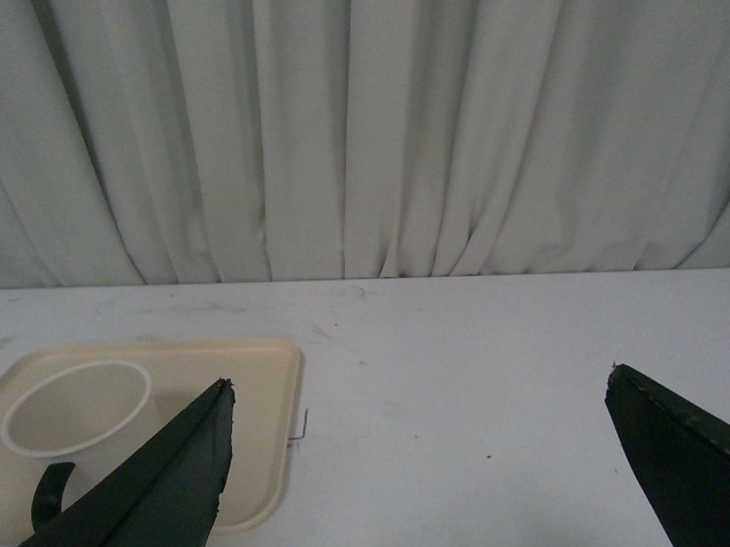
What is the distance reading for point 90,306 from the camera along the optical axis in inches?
23.91

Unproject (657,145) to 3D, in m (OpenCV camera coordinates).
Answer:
(0.348, -0.153, 0.542)

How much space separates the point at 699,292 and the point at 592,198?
21.4 centimetres

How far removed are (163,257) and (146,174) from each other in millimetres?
138

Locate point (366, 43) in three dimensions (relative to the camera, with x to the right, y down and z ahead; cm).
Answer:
(0.1, -23.1, 45.9)

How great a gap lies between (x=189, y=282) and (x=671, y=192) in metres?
0.660

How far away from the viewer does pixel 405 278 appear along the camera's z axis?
665mm

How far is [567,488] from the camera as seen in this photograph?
0.371m

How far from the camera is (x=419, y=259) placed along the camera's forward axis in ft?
2.097

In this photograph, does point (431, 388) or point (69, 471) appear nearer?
point (69, 471)

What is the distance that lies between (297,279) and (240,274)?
0.079m

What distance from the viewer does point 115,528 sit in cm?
6.1

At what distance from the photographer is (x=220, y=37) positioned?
45.4 centimetres

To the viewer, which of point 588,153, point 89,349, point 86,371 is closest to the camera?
point 86,371

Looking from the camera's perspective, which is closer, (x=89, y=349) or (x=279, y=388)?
(x=279, y=388)

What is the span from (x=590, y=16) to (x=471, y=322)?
0.355 m

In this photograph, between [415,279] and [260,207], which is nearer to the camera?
[260,207]

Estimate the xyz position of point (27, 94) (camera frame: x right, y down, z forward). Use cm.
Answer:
(-35.6, -18.8, 48.0)

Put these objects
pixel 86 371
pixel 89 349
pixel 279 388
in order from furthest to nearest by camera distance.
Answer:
pixel 89 349
pixel 279 388
pixel 86 371

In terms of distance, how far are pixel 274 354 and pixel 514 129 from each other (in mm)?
372

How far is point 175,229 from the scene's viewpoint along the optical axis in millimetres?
579

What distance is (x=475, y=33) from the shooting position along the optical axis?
0.464 metres

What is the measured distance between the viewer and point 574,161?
56.0 cm
